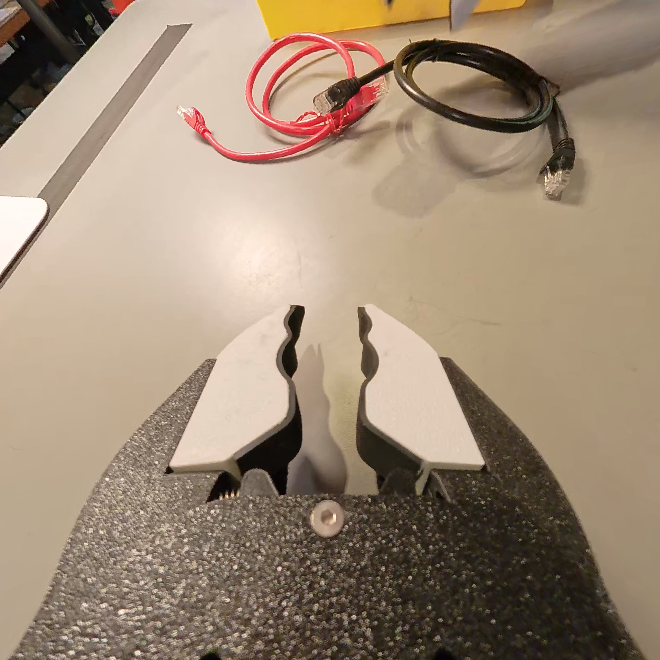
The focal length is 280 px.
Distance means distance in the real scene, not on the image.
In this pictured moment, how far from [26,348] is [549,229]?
387 millimetres

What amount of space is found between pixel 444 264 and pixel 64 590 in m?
0.194

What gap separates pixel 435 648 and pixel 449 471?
0.030m

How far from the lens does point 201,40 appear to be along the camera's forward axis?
0.373 metres

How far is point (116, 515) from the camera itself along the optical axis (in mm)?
53

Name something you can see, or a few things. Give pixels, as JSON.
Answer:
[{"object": "red cord", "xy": [285, 118]}]

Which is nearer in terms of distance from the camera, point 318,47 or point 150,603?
point 150,603

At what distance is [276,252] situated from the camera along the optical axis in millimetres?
208

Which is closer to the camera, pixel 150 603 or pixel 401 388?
pixel 150 603

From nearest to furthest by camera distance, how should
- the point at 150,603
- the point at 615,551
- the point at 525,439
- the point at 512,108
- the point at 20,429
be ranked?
1. the point at 150,603
2. the point at 525,439
3. the point at 615,551
4. the point at 20,429
5. the point at 512,108

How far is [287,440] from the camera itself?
0.071 metres

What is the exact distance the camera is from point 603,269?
15.5 cm

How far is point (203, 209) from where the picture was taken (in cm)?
24.2

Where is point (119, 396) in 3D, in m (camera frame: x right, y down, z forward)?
(-0.142, 0.045, 0.186)

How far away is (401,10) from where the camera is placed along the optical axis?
10.89 inches

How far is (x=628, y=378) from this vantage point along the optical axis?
13.3cm

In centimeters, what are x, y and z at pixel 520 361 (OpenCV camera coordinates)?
(10.0, 1.7, 14.6)

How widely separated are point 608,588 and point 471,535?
0.405 ft
